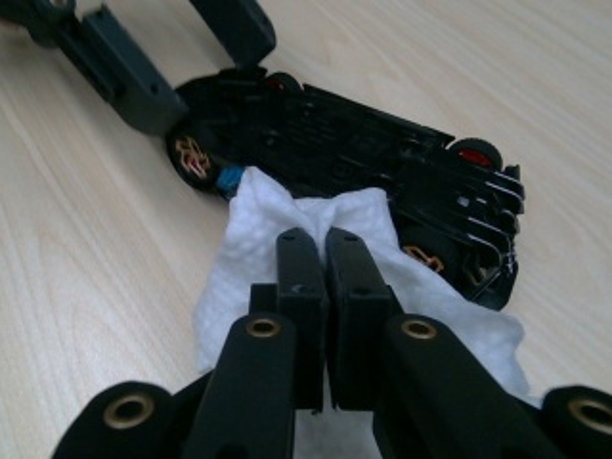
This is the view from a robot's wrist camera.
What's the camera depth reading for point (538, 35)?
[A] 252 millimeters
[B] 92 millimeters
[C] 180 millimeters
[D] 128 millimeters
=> A
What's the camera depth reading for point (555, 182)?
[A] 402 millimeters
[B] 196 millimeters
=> B
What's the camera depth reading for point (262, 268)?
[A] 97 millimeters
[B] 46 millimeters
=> A
